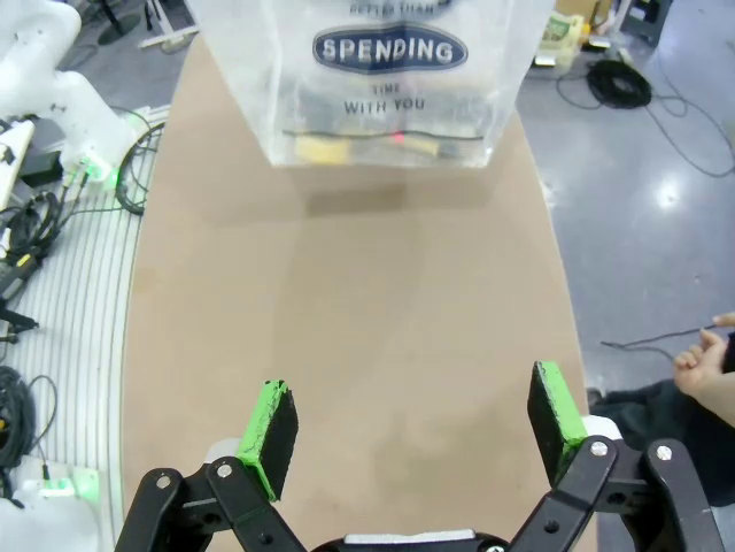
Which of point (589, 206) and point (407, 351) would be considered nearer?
point (407, 351)

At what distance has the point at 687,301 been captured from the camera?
1.197 m

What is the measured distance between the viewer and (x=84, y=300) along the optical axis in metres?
0.740

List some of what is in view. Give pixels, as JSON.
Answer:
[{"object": "flat brownish pack", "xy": [368, 145]}]

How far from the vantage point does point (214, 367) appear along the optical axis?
0.503 meters

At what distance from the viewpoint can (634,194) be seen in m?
1.349

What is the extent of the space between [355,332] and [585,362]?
99.1 cm

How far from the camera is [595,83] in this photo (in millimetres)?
1540

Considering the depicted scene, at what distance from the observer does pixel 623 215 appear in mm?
1326

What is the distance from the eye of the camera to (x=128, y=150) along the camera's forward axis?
816 mm

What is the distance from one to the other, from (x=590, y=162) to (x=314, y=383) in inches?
56.50

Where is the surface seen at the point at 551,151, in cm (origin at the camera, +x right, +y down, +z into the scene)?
(70.4, -51.0, 144.0)

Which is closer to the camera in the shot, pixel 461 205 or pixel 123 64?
pixel 461 205

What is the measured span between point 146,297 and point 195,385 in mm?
157

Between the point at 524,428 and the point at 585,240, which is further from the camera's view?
the point at 585,240

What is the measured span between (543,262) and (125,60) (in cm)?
247.1

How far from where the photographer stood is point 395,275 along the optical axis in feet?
1.721

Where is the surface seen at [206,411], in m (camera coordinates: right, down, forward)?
(-0.206, 0.161, 0.483)
